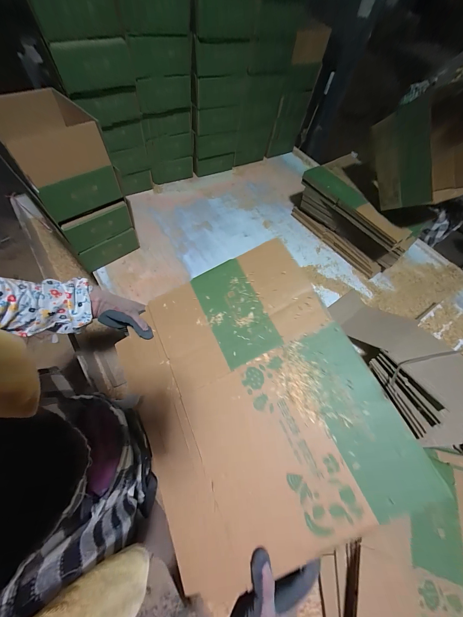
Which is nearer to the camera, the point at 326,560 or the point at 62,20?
the point at 326,560

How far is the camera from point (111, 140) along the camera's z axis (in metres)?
0.771

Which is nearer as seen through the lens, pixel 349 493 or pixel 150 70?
pixel 349 493

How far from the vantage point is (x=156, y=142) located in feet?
2.797

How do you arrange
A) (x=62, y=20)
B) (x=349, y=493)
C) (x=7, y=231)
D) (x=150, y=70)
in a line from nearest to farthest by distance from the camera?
(x=349, y=493), (x=62, y=20), (x=150, y=70), (x=7, y=231)

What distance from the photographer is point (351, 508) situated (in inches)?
11.47

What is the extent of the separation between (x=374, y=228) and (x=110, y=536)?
976 mm

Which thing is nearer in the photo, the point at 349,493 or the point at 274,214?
the point at 349,493

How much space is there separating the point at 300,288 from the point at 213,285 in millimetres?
150

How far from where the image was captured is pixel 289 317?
38.2 cm

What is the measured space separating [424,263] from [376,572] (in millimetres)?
994

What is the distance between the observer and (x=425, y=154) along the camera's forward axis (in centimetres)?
60.4

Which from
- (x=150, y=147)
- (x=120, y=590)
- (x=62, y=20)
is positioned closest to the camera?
(x=120, y=590)

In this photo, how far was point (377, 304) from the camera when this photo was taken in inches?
31.32

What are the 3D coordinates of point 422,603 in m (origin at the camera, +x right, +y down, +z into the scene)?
(0.304, 0.471, 0.373)

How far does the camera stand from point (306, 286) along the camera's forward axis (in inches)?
15.55

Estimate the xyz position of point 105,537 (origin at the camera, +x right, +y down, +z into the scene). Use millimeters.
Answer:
(-139, 253, 258)

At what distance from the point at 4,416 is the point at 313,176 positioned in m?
0.974

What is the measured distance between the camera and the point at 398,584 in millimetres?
387

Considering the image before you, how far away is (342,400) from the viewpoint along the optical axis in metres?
0.332

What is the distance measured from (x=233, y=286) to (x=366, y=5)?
4.455 ft

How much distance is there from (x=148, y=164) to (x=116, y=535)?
1.044 meters

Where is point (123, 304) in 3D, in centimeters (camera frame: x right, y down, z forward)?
(-19.7, -0.8, 42.7)
